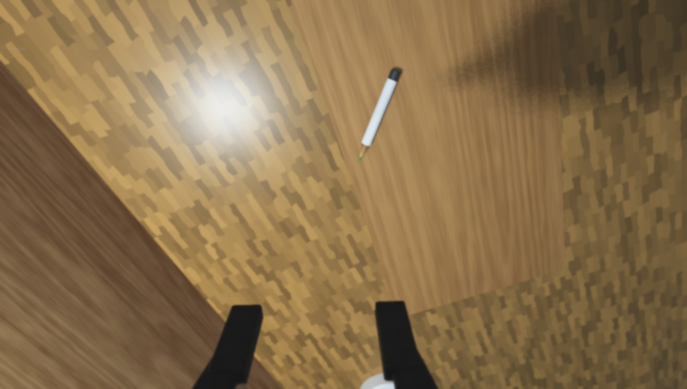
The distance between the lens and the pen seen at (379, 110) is 34.8 cm.
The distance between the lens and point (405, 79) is 34.7 cm.
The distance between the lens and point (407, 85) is 35.0 cm.
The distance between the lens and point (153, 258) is 66.8 cm.
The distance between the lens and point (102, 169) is 36.6 cm.
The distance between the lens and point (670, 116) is 38.7 cm.
